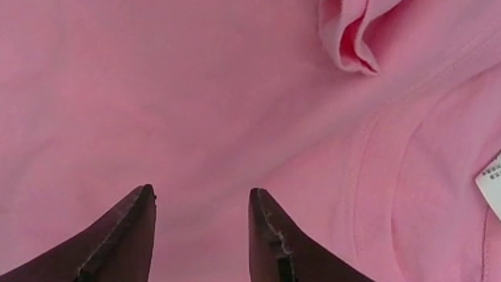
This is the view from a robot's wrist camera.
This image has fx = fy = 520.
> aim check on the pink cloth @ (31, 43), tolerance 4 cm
nope
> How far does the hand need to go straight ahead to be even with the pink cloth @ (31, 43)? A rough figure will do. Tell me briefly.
Along the tool axis, the pink cloth @ (31, 43) sits beyond the tool tip by 11 cm.
